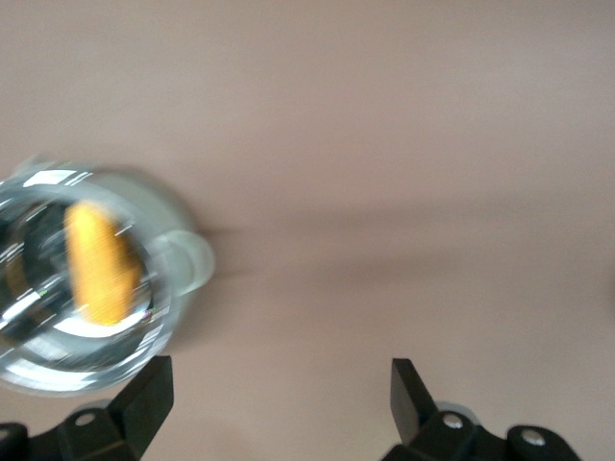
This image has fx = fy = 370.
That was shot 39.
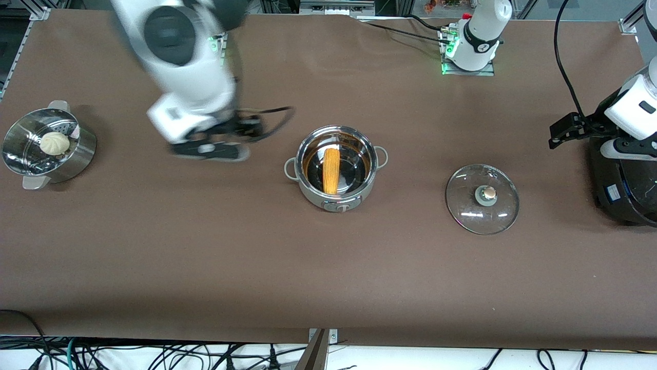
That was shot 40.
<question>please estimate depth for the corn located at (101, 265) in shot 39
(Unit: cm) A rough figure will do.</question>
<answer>46 centimeters</answer>
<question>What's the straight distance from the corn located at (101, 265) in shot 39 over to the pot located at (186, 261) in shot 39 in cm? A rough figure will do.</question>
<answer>10 centimeters</answer>
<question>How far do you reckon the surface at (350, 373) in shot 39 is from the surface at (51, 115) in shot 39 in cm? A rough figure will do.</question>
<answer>55 centimeters</answer>
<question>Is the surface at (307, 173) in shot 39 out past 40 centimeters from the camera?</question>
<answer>yep</answer>
